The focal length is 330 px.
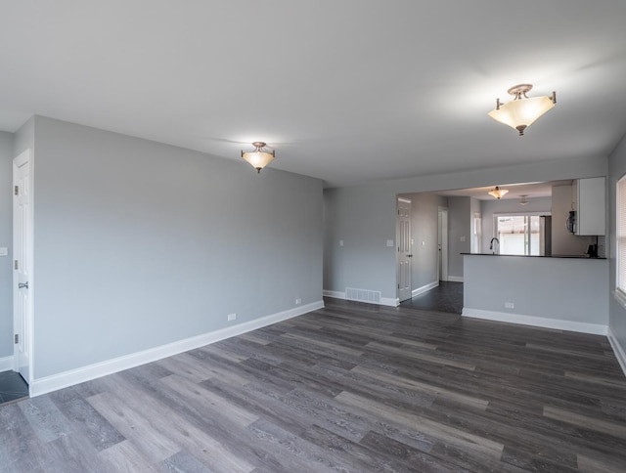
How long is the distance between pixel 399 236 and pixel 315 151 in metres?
3.29

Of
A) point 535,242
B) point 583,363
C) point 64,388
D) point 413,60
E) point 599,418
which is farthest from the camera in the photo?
point 535,242

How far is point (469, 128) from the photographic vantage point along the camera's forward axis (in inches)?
133

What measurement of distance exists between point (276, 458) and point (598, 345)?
453cm

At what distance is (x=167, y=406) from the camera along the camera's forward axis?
2.86 m

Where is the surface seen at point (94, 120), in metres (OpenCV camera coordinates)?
(-2.12, -1.13, 3.20)

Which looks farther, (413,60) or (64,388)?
(64,388)

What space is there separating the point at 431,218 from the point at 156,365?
747cm

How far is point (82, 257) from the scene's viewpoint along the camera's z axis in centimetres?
333

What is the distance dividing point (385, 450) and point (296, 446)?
2.02 ft

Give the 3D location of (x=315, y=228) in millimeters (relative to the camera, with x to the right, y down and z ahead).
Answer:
(48, -162, 6422)

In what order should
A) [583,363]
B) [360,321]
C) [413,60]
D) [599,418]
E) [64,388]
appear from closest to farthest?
[413,60] < [599,418] < [64,388] < [583,363] < [360,321]

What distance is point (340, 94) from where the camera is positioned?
2586 millimetres

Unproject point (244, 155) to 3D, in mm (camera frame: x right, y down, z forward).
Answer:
(-807, -945, 3861)

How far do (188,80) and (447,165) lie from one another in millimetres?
4094

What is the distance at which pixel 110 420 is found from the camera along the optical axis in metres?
2.64

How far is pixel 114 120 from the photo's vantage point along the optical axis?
320 centimetres

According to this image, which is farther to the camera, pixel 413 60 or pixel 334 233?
pixel 334 233

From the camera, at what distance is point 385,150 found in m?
4.30

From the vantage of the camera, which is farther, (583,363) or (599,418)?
(583,363)

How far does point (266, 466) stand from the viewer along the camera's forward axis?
2.12 meters

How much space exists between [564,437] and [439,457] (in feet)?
3.33

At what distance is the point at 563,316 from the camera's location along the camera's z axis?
505cm
